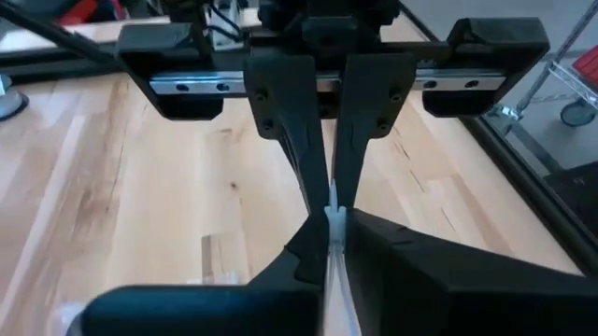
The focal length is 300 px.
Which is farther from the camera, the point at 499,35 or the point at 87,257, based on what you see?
the point at 87,257

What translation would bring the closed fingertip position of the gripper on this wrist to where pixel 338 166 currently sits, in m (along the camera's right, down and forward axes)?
(0.004, -0.020, 0.011)

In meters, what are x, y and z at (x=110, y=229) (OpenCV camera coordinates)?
(-0.201, 0.062, 0.317)

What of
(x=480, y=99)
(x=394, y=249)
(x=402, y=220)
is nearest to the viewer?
(x=394, y=249)

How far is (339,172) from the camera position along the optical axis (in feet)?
0.392

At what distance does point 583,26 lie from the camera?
977 mm

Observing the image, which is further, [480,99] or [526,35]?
[480,99]

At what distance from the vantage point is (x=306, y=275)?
2.39 inches

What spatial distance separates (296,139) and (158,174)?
29.5 cm

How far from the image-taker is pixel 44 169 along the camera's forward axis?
367mm

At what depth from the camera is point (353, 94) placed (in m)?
0.124

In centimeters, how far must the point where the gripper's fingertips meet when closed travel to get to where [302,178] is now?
2.1

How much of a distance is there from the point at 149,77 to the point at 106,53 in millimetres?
426

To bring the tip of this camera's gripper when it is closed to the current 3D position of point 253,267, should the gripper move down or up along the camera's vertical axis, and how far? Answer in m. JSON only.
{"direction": "down", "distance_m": 0.076}

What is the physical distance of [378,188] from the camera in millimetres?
352

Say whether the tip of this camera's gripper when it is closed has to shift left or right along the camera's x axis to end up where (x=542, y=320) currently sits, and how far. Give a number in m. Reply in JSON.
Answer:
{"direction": "right", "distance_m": 0.018}

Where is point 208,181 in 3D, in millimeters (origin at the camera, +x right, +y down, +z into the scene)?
(-108, 14, 357)

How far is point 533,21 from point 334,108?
91 mm

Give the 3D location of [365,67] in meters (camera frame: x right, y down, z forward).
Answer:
(0.026, -0.041, 0.121)

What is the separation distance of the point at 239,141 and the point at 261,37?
0.897ft

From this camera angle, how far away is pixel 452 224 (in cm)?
32.3

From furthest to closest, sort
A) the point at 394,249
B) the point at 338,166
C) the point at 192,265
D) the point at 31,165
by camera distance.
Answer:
the point at 31,165, the point at 192,265, the point at 338,166, the point at 394,249

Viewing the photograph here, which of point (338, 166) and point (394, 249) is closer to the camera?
point (394, 249)

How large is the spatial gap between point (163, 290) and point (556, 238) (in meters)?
0.398

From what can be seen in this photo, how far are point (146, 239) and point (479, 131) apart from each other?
42.1 cm

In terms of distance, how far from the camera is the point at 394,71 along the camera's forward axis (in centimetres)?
12.2

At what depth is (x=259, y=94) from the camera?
5.21 inches
